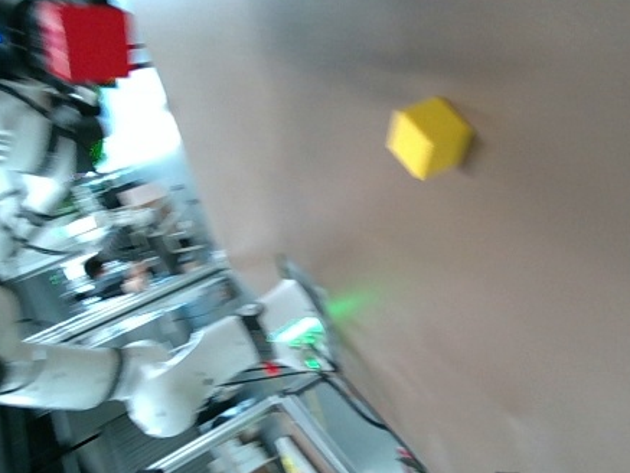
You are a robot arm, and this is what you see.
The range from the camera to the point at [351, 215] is 80.9 cm.
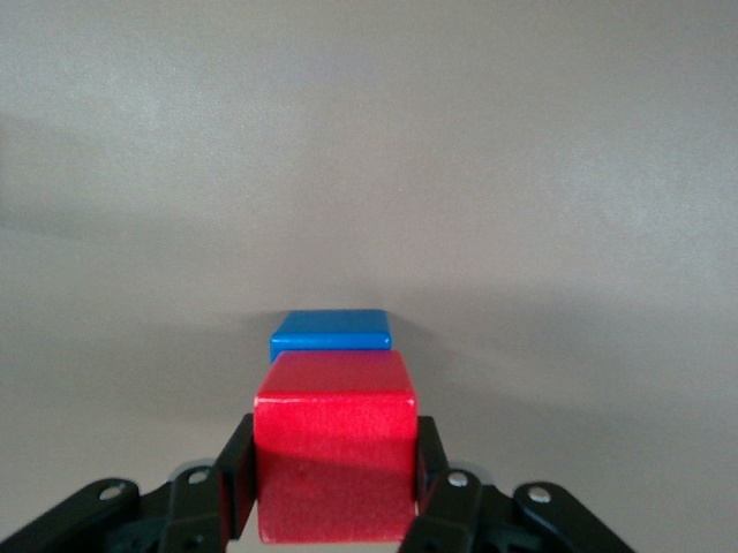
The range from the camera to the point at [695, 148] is 22.0 cm.
